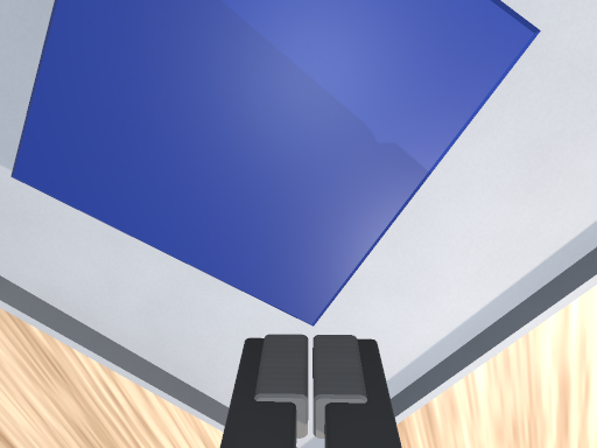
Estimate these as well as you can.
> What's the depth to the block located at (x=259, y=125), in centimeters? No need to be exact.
4 cm.
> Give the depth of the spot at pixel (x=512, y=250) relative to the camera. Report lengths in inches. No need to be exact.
4 in.
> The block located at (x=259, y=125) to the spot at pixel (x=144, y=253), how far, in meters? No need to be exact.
0.08 m.
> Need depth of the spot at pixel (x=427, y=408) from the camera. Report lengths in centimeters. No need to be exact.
13 cm.
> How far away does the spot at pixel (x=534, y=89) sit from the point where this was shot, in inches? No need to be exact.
3 in.
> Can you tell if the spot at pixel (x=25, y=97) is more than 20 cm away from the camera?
No.
